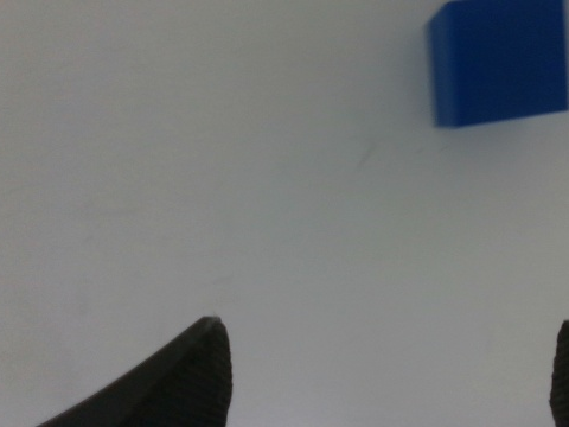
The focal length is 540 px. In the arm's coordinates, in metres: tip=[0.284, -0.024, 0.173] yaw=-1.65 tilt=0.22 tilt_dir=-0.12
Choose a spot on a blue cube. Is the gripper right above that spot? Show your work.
Blue cube: at (496, 37)
Spot straight below the gripper: (375, 230)
Offset right in the image ≈ 0.045 m
Offset up in the image ≈ 0.088 m
Image right, in the arm's axes = (cos(yaw), sin(yaw)) = (cos(-1.65), sin(-1.65)) = (-0.079, -0.997)
Image up, in the arm's axes = (-sin(yaw), cos(yaw)) = (0.997, -0.079)
Move = offset right · image right + offset up · image up = 0.045 · (-0.079, -0.997) + 0.088 · (0.997, -0.079) = (0.084, -0.052) m
Target = tip + move = (0.284, -0.024) + (0.084, -0.052) = (0.368, -0.076) m
Distance to move = √(0.084² + (-0.052)²) = 0.099 m
Lined up (within 0.02 m)? 0.099 ≥ 0.02, so no
